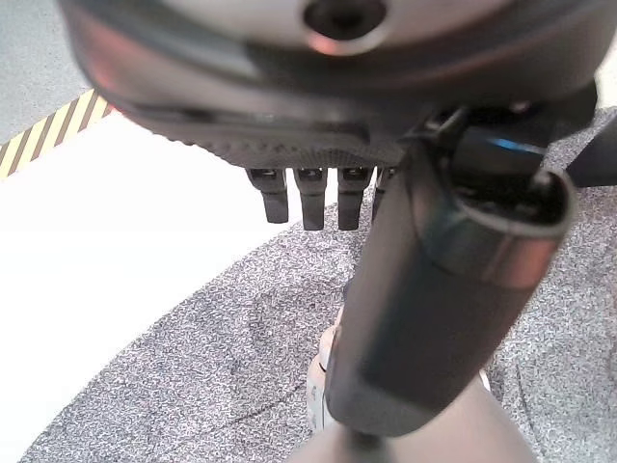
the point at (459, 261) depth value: 4.9 cm.
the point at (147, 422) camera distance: 48.8 cm.
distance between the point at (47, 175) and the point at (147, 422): 49.4 cm.
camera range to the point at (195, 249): 51.7 cm.
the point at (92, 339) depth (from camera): 51.1 cm.
